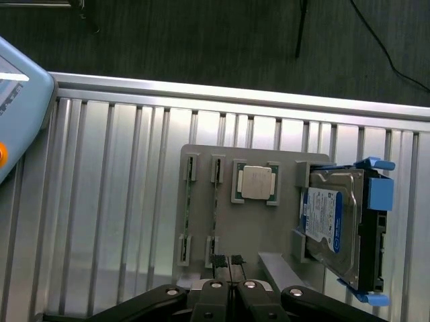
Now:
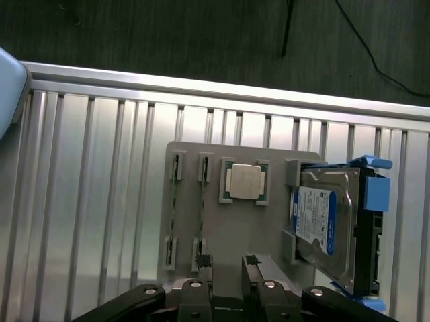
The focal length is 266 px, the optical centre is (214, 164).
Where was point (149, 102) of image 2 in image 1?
[165, 107]
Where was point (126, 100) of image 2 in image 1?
[144, 105]
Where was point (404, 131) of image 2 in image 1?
[415, 132]
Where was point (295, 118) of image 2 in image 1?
[305, 121]
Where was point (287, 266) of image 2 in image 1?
[297, 264]
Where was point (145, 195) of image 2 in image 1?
[161, 195]
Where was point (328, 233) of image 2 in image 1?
[335, 232]
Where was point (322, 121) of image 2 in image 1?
[332, 124]
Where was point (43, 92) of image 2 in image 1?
[68, 99]
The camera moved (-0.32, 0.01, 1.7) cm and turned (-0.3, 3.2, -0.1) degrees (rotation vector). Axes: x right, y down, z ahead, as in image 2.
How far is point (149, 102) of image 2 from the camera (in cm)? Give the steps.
Match in image 1: (165, 107)
Lens distortion: small
Corrected for the turn = (165, 107) rotated by (0.3, -3.2, 0.1) degrees = (150, 105)
Parallax in y = 105 - 102 = 3 px, too small to triangulate
Depth by eye: about 35.5 cm
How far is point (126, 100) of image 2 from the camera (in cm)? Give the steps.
Match in image 1: (144, 105)
Lens distortion: small
Corrected for the turn = (144, 105) rotated by (0.3, -3.2, 0.1) degrees = (128, 102)
Parallax in x = 128 - 126 = 2 px, too small to triangulate
Depth by eye: about 35.3 cm
